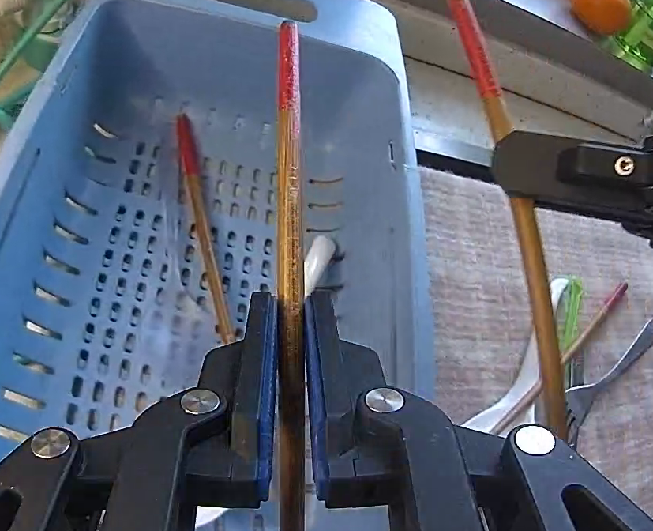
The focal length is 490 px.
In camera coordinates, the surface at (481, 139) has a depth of 38.8 cm.
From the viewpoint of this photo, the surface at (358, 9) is 27.0 cm away.
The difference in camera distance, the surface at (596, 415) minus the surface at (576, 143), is 14.8 cm.
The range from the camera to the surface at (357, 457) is 7.6 cm.
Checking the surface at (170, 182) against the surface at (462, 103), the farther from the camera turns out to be the surface at (462, 103).
